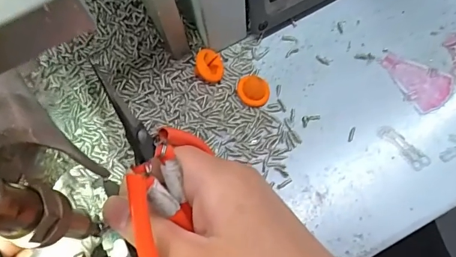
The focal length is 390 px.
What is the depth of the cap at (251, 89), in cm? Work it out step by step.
Endpoints: (236, 90), (270, 90)
True size ≈ 2.0 cm
Apparent size = 270 - 236 = 34 px
Distance = focal length · true size / apparent size = 390 · 2.0 / 34 = 22.9 cm
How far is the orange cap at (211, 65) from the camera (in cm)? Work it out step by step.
Endpoints: (209, 48), (209, 83)
True size ≈ 2.1 cm
Apparent size = 83 - 48 = 35 px
Distance = focal length · true size / apparent size = 390 · 2.1 / 35 = 23.4 cm
